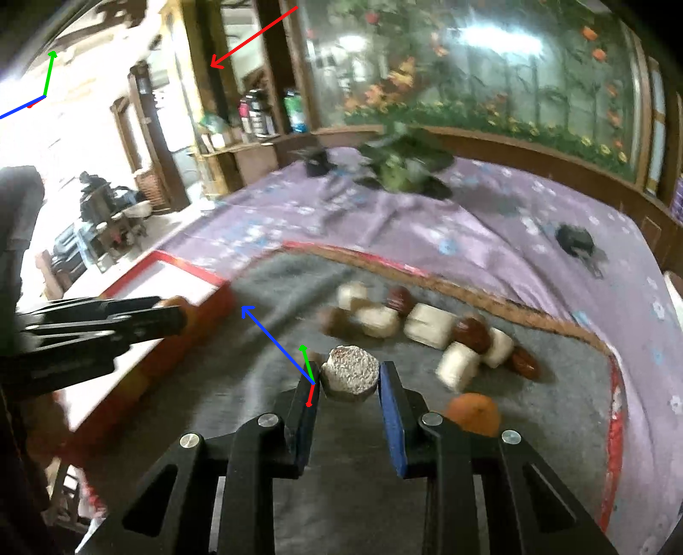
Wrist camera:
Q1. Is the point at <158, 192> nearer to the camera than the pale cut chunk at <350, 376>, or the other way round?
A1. In the depth comparison of the pale cut chunk at <350, 376> and the point at <158, 192>, the closer one is the pale cut chunk at <350, 376>.

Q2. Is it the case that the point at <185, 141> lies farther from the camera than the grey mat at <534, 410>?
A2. yes

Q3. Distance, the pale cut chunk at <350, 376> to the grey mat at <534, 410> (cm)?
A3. The Euclidean distance from the pale cut chunk at <350, 376> to the grey mat at <534, 410> measures 13 centimetres.

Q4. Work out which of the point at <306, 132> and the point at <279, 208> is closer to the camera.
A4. When the point at <306, 132> and the point at <279, 208> are compared by distance to the camera, the closer is the point at <279, 208>.

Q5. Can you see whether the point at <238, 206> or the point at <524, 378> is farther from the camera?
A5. Between the point at <238, 206> and the point at <524, 378>, the object deeper in the scene is the point at <238, 206>.

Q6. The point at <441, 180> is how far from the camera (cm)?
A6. Relative to the camera, the point at <441, 180> sits at a depth of 43 centimetres.

